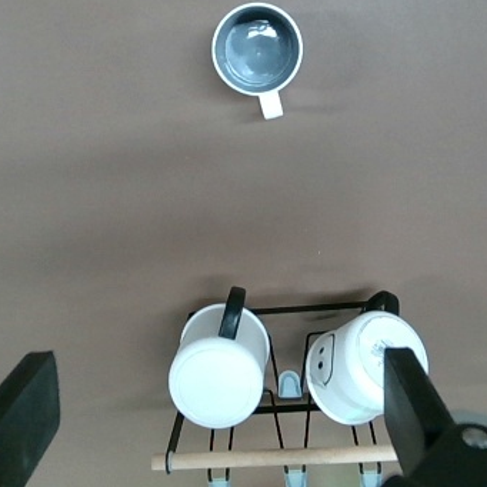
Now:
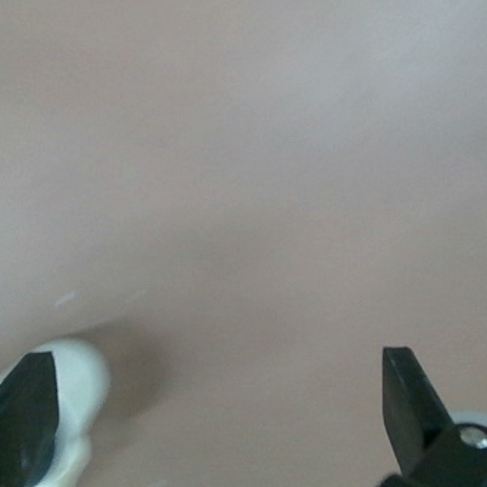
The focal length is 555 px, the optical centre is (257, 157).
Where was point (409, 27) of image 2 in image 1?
out of view
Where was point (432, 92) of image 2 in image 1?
[182, 26]
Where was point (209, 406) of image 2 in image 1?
out of view
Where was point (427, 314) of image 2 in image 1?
[127, 192]
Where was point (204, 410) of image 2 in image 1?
out of view
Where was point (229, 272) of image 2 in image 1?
out of view
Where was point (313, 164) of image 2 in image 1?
[75, 51]
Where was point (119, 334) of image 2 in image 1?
out of view
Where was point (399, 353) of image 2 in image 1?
on the gripper
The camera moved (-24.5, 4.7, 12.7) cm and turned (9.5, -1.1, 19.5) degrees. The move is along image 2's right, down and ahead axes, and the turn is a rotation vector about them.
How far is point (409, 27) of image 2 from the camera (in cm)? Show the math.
Match in image 1: out of view, so can't triangulate
Estimated depth ≈ 47.6 cm
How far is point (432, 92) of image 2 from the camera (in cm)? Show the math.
Match in image 1: (182, 26)
Lens distortion: small
With the camera's turn undone = (182, 26) rotated by (-9.5, 1.1, -19.5) degrees = (171, 149)
Parallax in x = 171 - 432 = -261 px
Pixels from centre = 171 - 257 = -86 px
Depth = (focal length × move right - pixels from centre × move ahead) / parallax = (555 × (-24.5) - (-86) × 12.7) / (-261) = (-13597.5 - (-1092.2)) / (-261) = -12505.3 / (-261) = 47.9 cm
